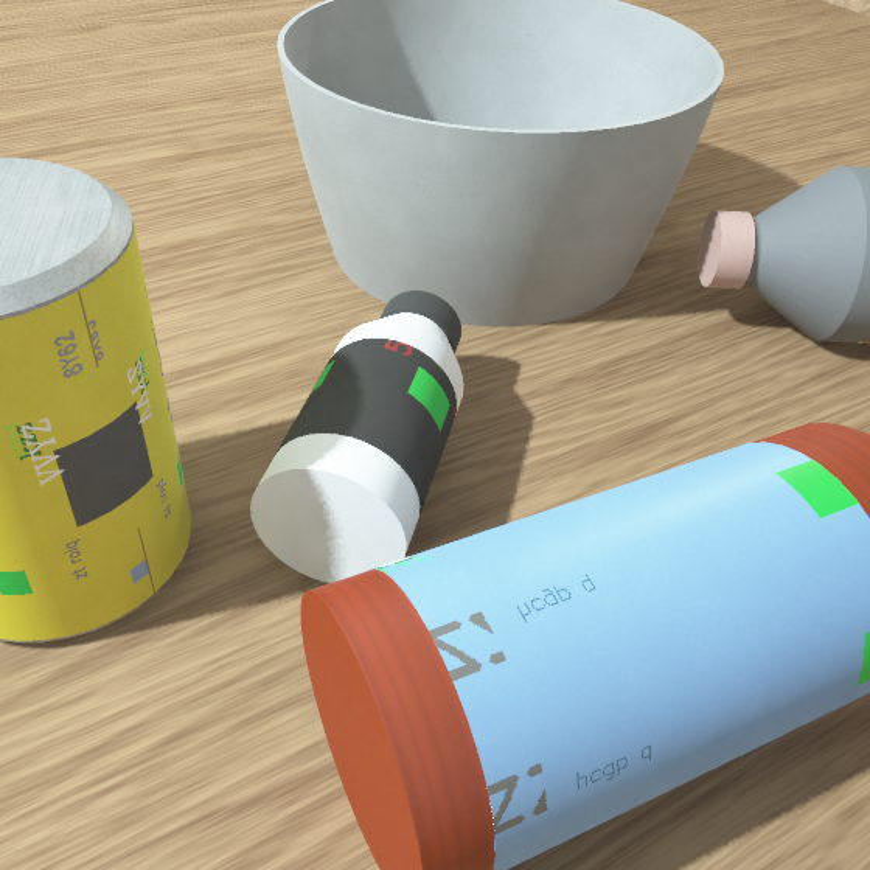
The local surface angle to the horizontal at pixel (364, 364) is 10°.
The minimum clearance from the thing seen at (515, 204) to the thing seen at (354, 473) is 0.029 metres.
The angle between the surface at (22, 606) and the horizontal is 90°.
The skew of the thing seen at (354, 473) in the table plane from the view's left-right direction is 76°.
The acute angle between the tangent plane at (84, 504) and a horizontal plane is 90°.
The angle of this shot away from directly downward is 49°.
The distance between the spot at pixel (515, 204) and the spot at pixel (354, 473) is 0.133 metres.
